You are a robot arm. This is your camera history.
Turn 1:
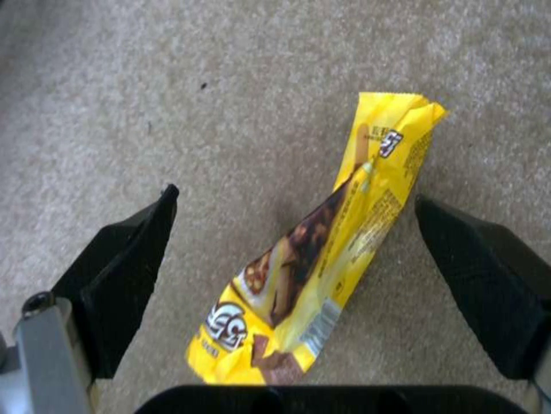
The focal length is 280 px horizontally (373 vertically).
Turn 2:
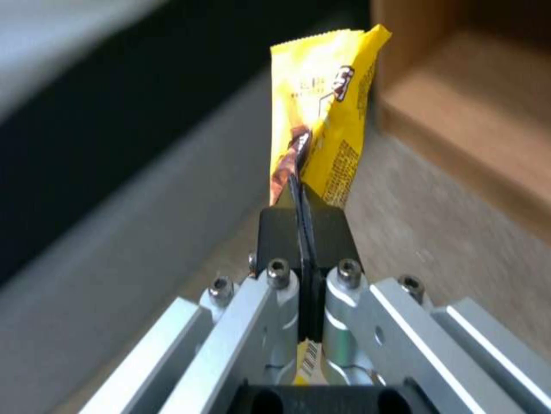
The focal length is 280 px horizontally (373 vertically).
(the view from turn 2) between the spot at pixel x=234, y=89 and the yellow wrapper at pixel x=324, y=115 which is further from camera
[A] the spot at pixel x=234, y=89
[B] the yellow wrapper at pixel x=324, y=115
A
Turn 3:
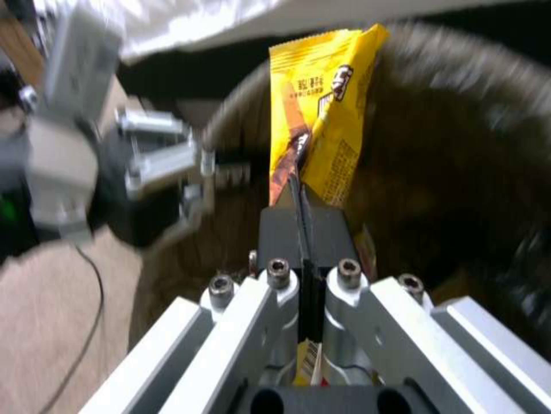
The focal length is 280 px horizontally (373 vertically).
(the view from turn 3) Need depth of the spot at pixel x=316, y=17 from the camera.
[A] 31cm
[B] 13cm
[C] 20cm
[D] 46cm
D
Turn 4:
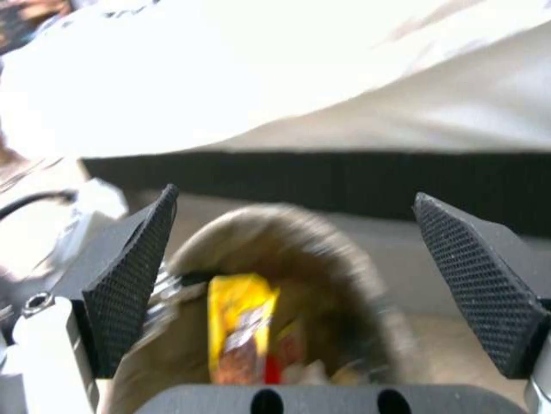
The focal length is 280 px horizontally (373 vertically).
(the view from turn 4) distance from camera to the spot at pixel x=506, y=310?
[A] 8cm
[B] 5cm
A
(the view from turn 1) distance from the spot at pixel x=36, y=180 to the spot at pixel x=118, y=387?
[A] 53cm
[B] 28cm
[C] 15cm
C
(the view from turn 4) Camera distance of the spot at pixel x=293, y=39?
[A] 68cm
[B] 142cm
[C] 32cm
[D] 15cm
C
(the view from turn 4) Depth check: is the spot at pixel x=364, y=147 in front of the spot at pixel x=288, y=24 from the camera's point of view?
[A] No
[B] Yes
A
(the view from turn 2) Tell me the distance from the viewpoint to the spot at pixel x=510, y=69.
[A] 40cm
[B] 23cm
A
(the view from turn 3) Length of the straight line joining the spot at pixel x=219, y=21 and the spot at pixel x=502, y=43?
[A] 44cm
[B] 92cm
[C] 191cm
A
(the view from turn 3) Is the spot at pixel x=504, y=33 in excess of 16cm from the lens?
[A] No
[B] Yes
B
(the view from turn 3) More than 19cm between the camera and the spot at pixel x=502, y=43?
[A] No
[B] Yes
B
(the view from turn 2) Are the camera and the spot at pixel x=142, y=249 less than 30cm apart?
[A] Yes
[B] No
B
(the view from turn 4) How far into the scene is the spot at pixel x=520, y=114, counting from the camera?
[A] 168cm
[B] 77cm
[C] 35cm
C
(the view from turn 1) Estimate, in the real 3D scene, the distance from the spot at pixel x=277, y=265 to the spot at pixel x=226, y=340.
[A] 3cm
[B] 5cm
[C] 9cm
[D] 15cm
B
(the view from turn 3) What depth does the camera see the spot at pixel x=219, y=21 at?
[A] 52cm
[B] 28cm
A
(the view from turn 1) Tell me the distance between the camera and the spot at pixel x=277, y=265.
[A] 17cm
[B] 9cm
A
